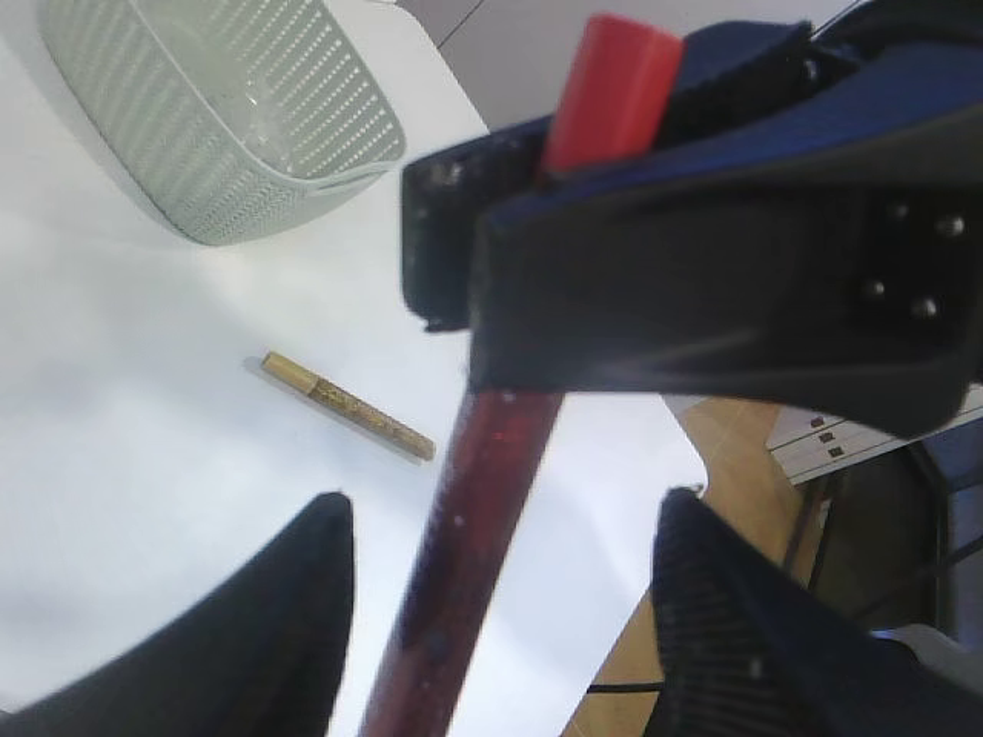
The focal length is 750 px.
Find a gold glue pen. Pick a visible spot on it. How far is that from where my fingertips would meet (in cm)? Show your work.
Where the fingertips would meet: at (506, 542), depth ≈ 12.0 cm
Gold glue pen: at (329, 395), depth ≈ 45.4 cm
Forward = object depth - fingertip depth = 45.4 - 12.0 = 33.4 cm
Right of the fingertips ≈ -10.0 cm
Down from the fingertips ≈ -0.1 cm
Total distance = √(forward² + right² + down²) = √(33.4² + (-10.0)² + (-0.1)²) = 34.9 cm
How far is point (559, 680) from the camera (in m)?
0.493
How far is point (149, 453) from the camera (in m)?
0.372
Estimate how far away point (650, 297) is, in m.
0.085
